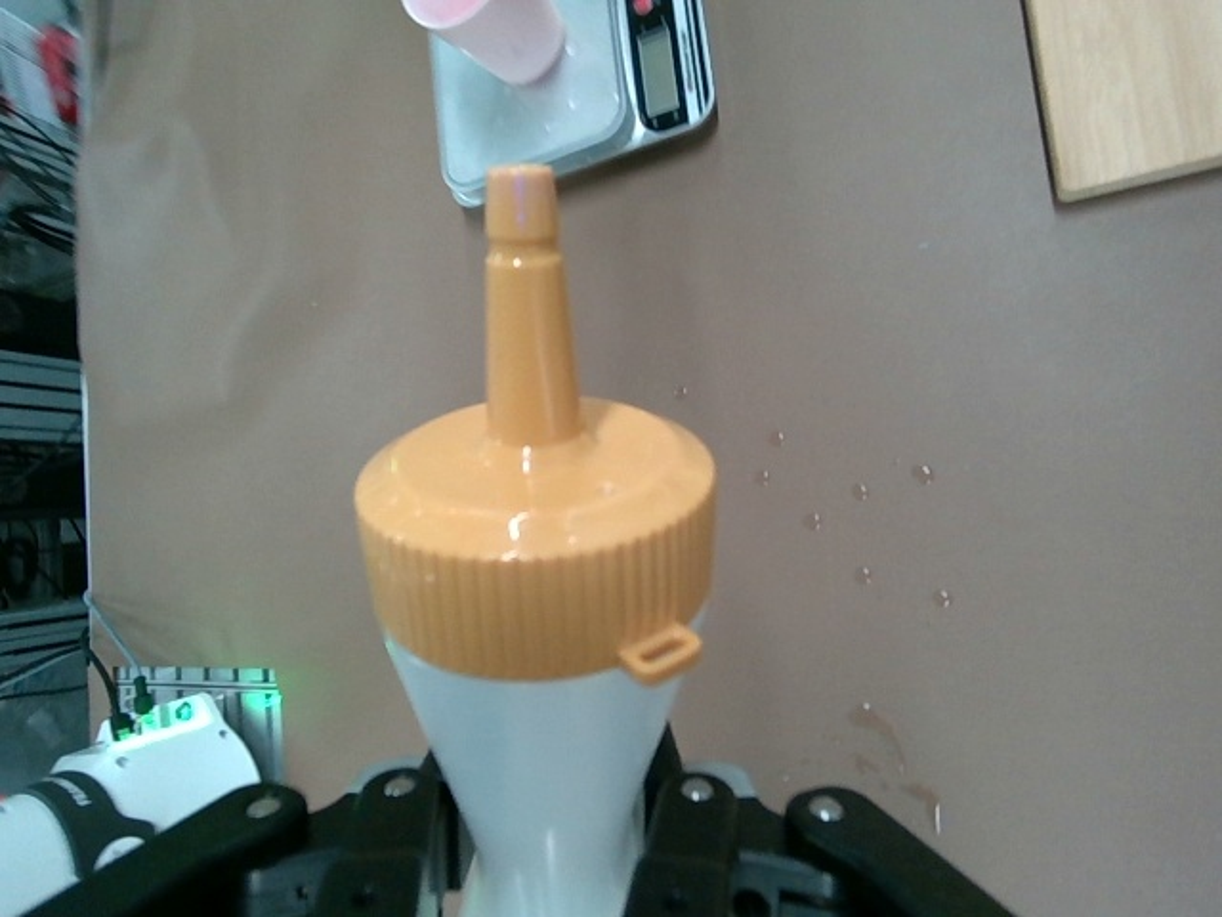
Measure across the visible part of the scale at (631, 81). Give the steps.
True size ≈ 19.8 cm
Edges: (438, 125), (708, 47)
Apparent size = sqrt((708 - 438)^2 + (125 - 47)^2) = 281 px
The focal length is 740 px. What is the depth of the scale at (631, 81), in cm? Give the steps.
Depth = focal length * true size / apparent size = 740 * 19.8 / 281 = 52.1 cm
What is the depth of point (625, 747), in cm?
11.1
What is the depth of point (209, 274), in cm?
68.8
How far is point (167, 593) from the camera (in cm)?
69.9
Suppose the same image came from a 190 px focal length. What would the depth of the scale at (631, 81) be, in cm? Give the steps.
Depth = focal length * true size / apparent size = 190 * 19.8 / 281 = 13.4 cm
